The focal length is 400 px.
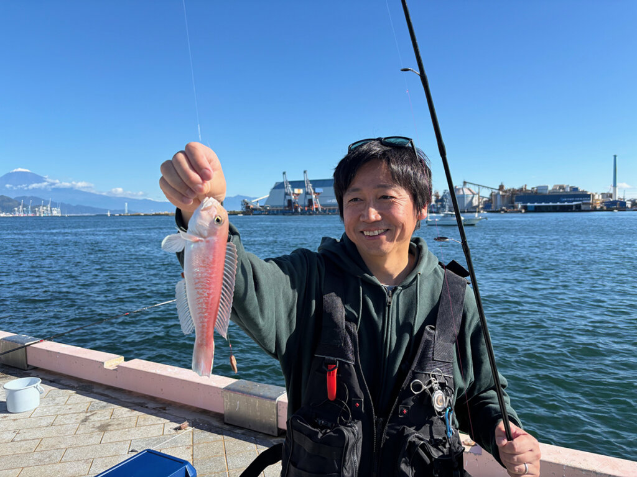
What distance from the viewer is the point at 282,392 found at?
14.9ft

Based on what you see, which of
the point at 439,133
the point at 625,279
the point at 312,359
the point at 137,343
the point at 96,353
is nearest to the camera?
the point at 312,359

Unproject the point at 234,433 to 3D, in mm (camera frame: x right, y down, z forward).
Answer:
(-938, 2194, 4473)

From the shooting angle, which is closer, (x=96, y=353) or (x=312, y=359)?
(x=312, y=359)

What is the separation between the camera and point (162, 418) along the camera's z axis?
4773 millimetres

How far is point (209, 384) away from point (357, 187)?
393cm

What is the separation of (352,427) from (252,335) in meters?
0.60

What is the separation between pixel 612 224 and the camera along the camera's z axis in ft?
219

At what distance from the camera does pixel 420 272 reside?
2.08 m

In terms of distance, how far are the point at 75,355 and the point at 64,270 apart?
20015 mm

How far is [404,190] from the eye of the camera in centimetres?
203

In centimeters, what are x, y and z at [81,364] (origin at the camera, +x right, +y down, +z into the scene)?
(-351, 188, 591)

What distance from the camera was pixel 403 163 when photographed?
201 cm

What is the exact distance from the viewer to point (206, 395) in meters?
4.93

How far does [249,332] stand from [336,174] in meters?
0.95

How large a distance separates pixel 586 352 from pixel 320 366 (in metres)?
10.7

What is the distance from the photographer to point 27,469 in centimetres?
387

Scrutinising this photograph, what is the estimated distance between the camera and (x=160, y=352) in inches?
392

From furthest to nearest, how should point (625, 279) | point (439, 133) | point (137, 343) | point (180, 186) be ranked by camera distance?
point (625, 279)
point (137, 343)
point (439, 133)
point (180, 186)

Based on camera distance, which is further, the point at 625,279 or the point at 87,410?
the point at 625,279

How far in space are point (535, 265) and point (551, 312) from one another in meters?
11.6

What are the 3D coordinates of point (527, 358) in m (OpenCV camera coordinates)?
(5.01, 2.89, 9.57)

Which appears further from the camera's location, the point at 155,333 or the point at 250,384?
the point at 155,333
